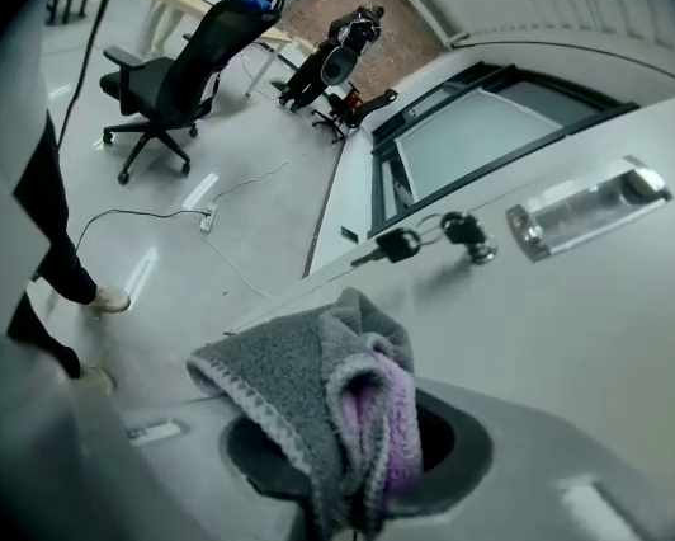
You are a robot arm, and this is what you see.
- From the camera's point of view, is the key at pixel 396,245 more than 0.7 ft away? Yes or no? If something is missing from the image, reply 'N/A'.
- No.
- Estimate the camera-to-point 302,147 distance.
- 6.6 ft.
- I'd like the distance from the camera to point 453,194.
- 0.4 ft.
